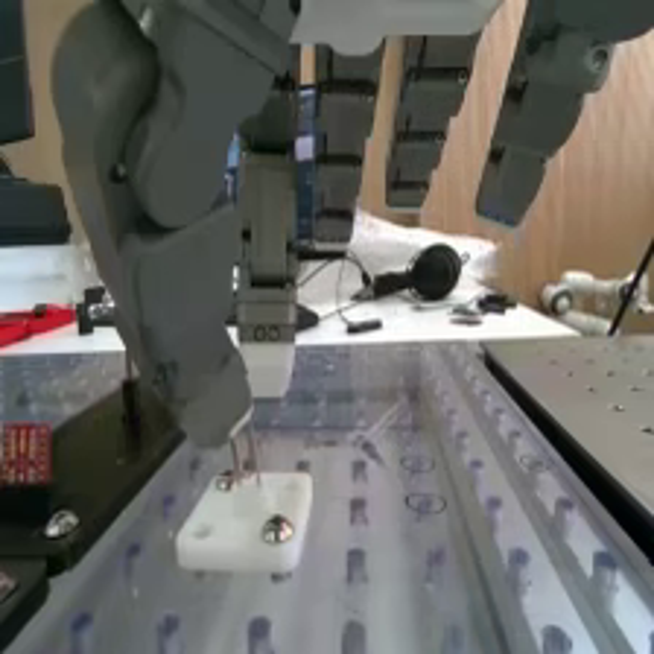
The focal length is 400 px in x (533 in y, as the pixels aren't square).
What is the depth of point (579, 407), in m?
0.22
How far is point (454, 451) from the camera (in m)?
0.18
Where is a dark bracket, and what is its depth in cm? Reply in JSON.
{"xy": [94, 474], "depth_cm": 16.6}
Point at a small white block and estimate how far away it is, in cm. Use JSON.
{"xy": [243, 524], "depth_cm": 13.1}
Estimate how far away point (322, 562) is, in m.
0.12
